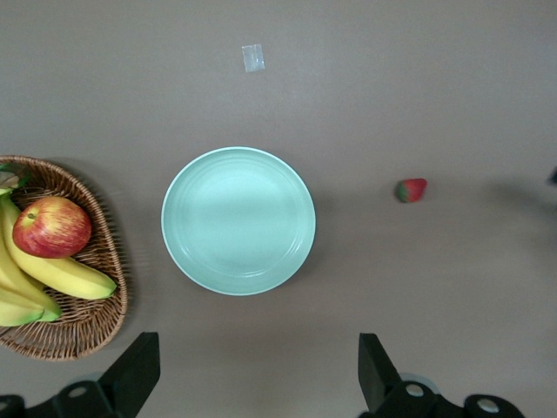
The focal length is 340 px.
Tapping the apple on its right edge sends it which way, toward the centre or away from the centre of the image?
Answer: away from the centre
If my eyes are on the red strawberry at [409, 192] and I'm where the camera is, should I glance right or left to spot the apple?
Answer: left
